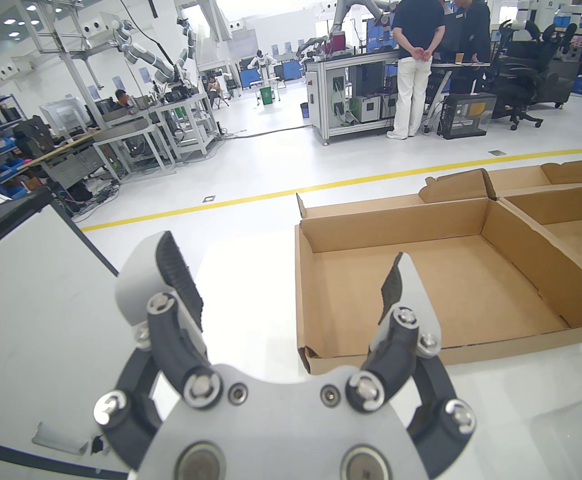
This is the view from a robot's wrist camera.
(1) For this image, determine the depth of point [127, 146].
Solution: 3.60 meters
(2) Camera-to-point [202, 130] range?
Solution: 3.62 meters
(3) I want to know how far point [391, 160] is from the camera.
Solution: 2.34 meters
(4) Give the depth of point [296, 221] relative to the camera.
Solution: 1.83 meters
